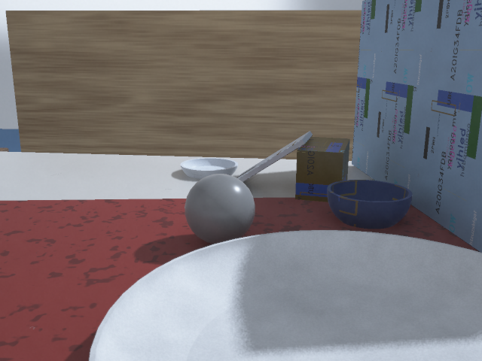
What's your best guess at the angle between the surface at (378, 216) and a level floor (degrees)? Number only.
71
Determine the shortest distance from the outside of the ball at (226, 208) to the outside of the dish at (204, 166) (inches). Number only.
4.8
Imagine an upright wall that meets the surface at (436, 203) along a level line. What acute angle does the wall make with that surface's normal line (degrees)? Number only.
90
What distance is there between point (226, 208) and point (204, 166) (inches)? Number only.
8.1
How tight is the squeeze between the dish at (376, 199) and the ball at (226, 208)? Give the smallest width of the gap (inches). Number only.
2.2
